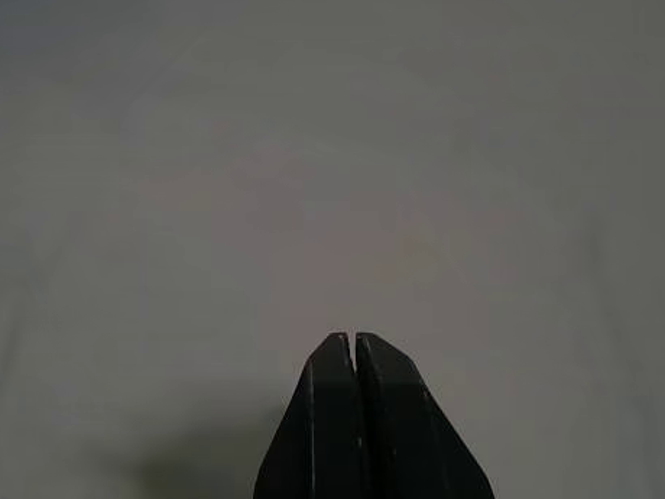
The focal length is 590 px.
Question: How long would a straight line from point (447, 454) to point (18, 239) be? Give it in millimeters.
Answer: Around 220 mm

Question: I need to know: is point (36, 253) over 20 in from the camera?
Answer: No

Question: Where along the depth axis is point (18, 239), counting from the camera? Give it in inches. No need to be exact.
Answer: Around 9 in

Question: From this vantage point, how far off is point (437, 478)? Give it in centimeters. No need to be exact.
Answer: Around 7 cm

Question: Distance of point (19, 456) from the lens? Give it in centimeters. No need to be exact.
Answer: Around 18 cm

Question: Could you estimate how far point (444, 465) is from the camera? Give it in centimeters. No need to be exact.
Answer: Around 7 cm

